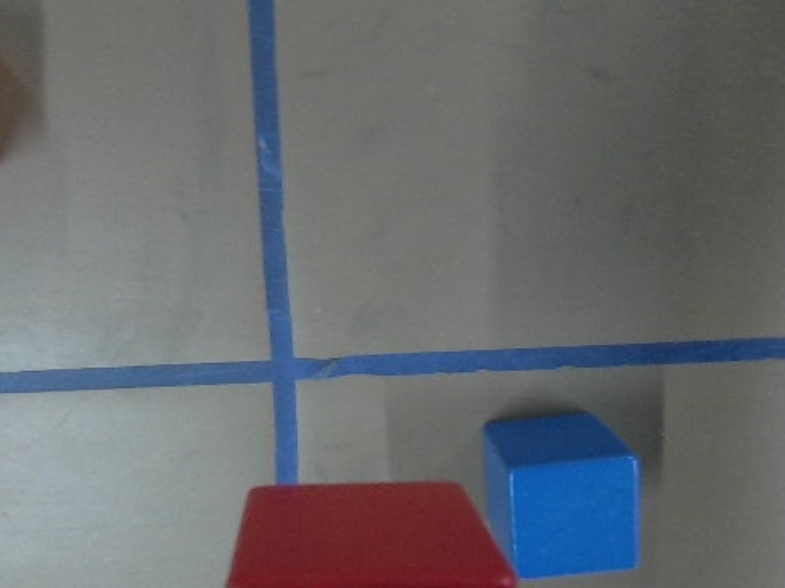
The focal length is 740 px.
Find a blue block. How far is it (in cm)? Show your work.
Position in the image: (561, 475)
Edges: (557, 415), (570, 574)
Span in pixels = sqrt((570 - 557)**2 + (574 - 415)**2) = 160 px
Real span ~ 6.6 cm
Depth = focal length * real span / span in pixels = 740 * 6.6 / 160 = 30.5 cm
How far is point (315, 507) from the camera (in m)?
0.161
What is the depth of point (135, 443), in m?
0.330
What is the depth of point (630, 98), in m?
0.288
